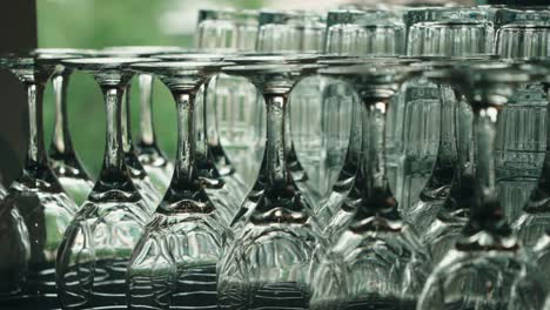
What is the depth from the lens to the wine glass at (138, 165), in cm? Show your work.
Edges: (137, 46), (151, 205)
Physical span across the view ~ 11.3 cm
Apparent span = sqrt((151 - 137)**2 + (205 - 46)**2) = 160 px
Focal length ~ 2070 px
Depth = focal length * physical span / apparent span = 2070 * 11.3 / 160 = 146.2 cm
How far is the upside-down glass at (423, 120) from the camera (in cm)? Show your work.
Edges: (445, 9), (437, 204)
Physical span across the view ~ 14.0 cm
Apparent span = sqrt((445 - 437)**2 + (204 - 9)**2) = 195 px
Depth = focal length * physical span / apparent span = 2070 * 14.0 / 195 = 148.6 cm
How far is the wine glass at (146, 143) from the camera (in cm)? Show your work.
Edges: (144, 45), (134, 179)
Physical span across the view ~ 10.2 cm
Apparent span = sqrt((144 - 134)**2 + (179 - 45)**2) = 134 px
Depth = focal length * physical span / apparent span = 2070 * 10.2 / 134 = 157.6 cm
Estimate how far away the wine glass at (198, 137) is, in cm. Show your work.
Edges: (203, 58), (220, 212)
Physical span across the view ~ 11.0 cm
Apparent span = sqrt((220 - 203)**2 + (212 - 58)**2) = 155 px
Depth = focal length * physical span / apparent span = 2070 * 11.0 / 155 = 146.9 cm
